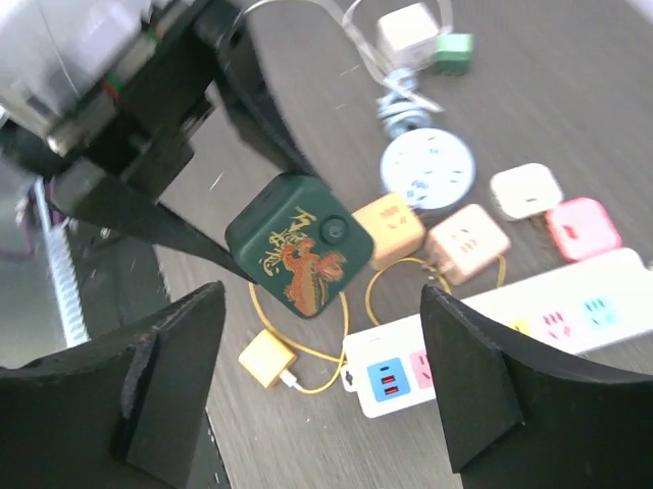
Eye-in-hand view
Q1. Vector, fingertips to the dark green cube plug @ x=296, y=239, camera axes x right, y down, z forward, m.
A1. (-0.012, -0.020, 0.042)

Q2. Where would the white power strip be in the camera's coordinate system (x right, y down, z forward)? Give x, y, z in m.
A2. (0.244, 0.059, 0.374)

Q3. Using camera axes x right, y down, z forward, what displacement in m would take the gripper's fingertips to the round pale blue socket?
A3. (0.113, -0.108, 0.296)

